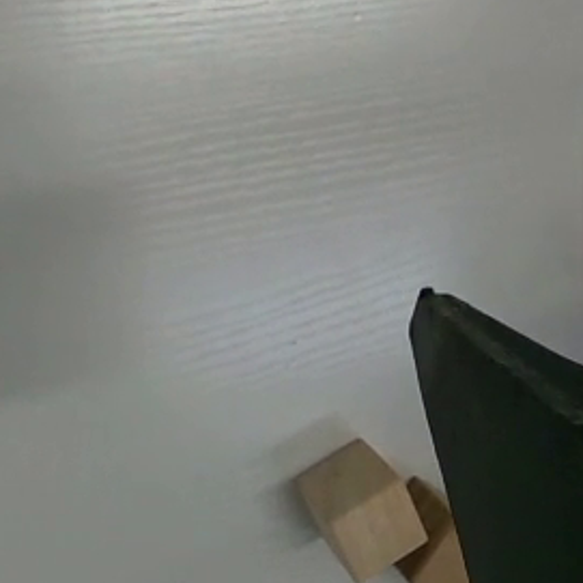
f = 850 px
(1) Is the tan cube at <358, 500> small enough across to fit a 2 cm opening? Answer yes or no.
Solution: no
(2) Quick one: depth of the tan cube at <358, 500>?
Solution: ~28.3 cm
